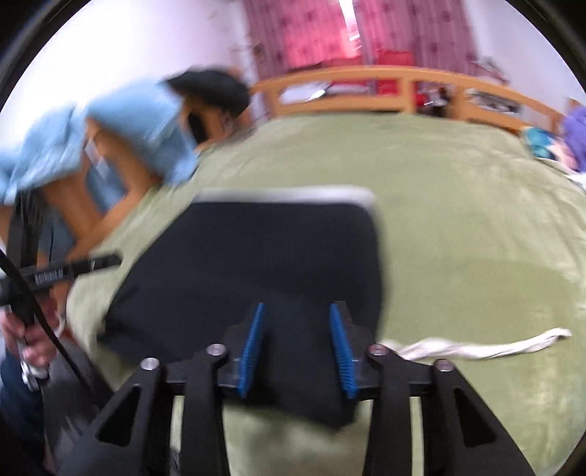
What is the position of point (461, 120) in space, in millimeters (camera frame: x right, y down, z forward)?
(769, -606, 725)

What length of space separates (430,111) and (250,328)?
195.3 centimetres

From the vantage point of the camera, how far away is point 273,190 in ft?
1.572

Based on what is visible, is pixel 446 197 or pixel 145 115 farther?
pixel 145 115

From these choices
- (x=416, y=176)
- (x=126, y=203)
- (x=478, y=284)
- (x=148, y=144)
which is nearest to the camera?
(x=478, y=284)

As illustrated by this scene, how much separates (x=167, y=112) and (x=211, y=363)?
2.407 ft

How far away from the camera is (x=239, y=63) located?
170.2 centimetres

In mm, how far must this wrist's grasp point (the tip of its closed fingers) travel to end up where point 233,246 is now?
138

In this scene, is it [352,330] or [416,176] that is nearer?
[352,330]

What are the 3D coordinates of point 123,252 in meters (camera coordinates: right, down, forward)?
(-0.414, 0.006, 0.422)

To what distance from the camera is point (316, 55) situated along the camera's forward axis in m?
1.648

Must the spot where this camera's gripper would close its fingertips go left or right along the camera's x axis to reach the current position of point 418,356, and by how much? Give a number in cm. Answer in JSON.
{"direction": "right", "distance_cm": 11.0}

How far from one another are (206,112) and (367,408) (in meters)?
1.163

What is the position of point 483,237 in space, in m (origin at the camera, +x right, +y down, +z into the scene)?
(0.287, -0.018, 0.263)

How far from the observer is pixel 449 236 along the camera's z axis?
28.1 cm

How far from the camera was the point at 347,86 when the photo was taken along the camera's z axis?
1.563 m

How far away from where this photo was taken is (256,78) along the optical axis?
6.676ft

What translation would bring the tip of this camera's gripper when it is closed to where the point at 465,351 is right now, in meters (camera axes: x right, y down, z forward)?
(0.160, 0.061, 0.027)

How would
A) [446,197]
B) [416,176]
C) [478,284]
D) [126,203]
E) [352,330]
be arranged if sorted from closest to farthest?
[352,330], [478,284], [446,197], [416,176], [126,203]

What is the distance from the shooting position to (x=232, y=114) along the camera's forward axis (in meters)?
0.826

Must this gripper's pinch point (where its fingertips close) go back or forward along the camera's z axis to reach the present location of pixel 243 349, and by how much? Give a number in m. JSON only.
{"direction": "back", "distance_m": 0.049}

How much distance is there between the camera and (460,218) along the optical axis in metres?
0.305

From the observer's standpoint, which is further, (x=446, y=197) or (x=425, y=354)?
(x=446, y=197)

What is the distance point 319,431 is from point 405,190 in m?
0.410

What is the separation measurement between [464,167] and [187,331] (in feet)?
2.111

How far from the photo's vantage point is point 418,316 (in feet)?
0.676

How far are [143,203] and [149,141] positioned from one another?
207 millimetres
